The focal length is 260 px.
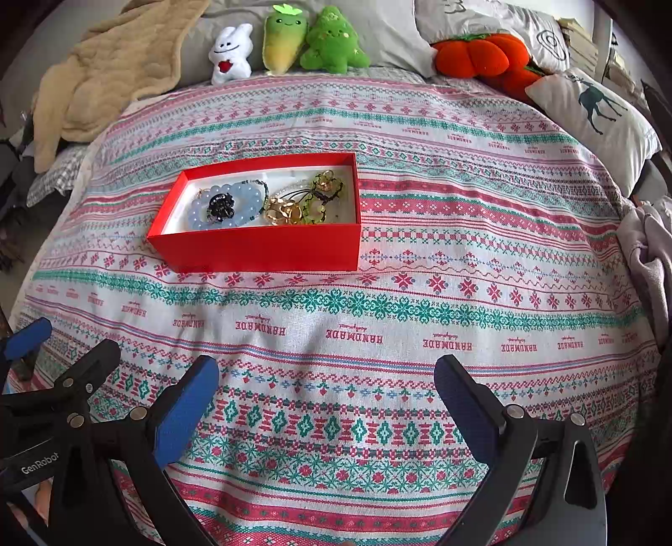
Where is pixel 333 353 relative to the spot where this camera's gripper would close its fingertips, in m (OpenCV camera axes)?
(0.002, 0.012, 0.047)

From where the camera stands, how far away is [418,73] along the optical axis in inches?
21.25

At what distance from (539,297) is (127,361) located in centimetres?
38.8

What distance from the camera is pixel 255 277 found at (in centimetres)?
21.8

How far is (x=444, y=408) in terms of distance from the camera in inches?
5.99

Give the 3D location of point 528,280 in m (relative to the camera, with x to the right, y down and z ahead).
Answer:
(0.195, -0.003, 0.196)

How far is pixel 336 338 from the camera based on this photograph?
18.1 cm

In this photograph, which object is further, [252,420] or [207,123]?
[207,123]

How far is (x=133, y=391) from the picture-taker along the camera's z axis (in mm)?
156

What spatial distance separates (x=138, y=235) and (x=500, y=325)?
0.37 metres

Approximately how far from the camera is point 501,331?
0.18m

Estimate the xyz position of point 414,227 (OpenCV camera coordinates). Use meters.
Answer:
(0.083, -0.055, 0.237)

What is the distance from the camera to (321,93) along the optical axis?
340 millimetres

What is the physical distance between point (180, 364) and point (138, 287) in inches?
3.66

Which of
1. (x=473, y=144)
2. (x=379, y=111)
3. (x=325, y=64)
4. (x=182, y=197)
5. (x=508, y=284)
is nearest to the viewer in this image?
(x=508, y=284)

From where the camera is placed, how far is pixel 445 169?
273 mm

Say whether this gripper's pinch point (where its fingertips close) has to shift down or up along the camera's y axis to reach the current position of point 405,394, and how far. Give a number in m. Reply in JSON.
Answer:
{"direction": "down", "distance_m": 0.040}

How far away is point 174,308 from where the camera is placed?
20.8cm

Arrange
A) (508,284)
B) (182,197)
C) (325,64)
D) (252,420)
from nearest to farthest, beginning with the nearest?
(252,420) < (508,284) < (182,197) < (325,64)

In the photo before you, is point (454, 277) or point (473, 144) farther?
point (473, 144)

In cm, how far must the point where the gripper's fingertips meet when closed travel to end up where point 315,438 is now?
6.4

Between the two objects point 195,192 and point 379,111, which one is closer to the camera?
point 195,192

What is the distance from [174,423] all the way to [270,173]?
0.722ft

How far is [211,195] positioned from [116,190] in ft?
0.89

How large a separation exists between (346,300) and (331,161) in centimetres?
13.0

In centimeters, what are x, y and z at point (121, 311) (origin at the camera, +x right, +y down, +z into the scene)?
(-20.6, 2.8, 19.4)

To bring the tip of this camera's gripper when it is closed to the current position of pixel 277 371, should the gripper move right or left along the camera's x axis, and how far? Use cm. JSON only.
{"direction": "left", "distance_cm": 3.9}
